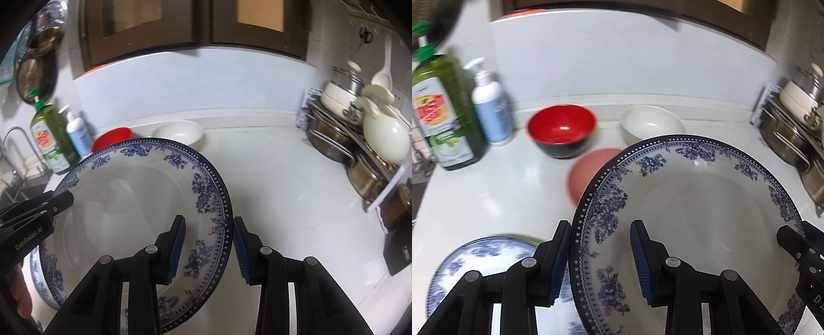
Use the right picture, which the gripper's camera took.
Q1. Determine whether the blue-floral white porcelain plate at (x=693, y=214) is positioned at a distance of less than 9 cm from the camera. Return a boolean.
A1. false

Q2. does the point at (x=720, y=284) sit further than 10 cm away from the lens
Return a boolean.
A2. false

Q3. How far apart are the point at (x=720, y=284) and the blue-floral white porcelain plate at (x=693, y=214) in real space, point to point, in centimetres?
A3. around 9.3 cm

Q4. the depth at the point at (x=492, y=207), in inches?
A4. around 10.3 in

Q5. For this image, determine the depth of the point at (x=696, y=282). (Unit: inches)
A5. around 2.5 in

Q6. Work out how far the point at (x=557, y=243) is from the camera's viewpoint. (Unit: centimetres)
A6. around 8.9 cm

